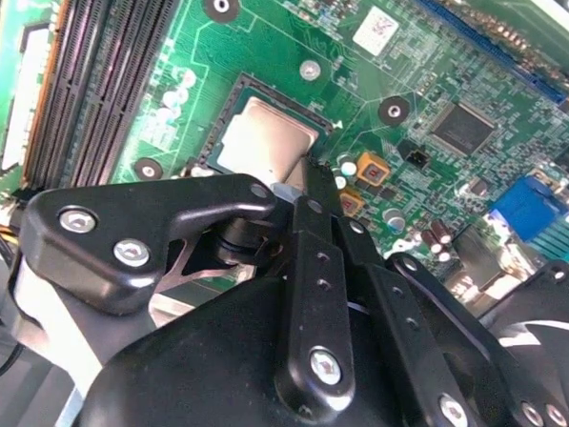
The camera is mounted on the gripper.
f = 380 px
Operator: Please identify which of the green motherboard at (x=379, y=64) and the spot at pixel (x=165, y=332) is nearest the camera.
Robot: Looks like the spot at pixel (x=165, y=332).
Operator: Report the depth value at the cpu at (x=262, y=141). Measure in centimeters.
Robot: Maybe 15.0 centimeters.
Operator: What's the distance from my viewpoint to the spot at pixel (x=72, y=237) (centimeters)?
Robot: 6.7 centimeters, roughly.
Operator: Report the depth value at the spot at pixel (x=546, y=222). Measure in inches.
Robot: 5.8 inches.
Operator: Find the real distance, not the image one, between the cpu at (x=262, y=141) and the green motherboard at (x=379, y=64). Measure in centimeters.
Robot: 5.3 centimeters
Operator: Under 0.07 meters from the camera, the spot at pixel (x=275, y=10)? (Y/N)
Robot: N
